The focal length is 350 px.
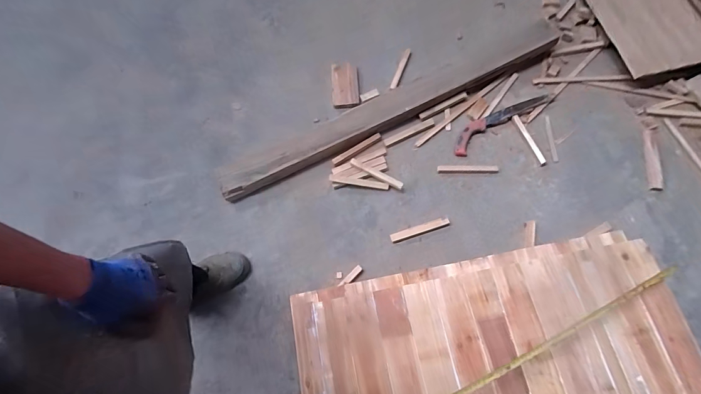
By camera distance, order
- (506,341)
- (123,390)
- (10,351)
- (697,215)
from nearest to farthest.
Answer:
(10,351) → (123,390) → (506,341) → (697,215)

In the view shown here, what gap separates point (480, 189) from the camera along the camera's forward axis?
108.4cm

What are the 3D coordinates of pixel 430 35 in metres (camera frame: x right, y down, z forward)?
(0.291, -0.588, 1.279)

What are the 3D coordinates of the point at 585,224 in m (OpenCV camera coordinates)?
(0.697, 0.081, 1.039)

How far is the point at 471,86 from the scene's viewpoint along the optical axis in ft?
3.89

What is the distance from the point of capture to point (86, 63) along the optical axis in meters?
1.40

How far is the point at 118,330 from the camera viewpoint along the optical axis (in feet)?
1.75

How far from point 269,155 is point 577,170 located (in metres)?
0.97

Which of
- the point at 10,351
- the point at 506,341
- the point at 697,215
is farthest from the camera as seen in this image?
the point at 697,215

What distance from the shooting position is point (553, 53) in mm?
1264

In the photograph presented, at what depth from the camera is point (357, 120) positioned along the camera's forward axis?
1.13 meters

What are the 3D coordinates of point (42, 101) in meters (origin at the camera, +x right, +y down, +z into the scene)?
(-1.131, -0.349, 1.288)

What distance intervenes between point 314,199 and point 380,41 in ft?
2.14

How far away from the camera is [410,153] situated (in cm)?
113.0

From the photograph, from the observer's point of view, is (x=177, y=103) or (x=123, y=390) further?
(x=177, y=103)

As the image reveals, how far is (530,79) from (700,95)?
54.5 cm

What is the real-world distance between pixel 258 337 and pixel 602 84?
4.513 ft

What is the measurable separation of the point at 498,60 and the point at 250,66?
876mm

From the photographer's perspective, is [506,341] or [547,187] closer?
[506,341]

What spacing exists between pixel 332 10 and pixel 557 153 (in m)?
0.94

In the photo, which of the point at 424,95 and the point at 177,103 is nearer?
the point at 424,95

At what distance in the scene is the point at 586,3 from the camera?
4.356ft

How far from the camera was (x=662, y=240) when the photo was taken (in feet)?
3.36
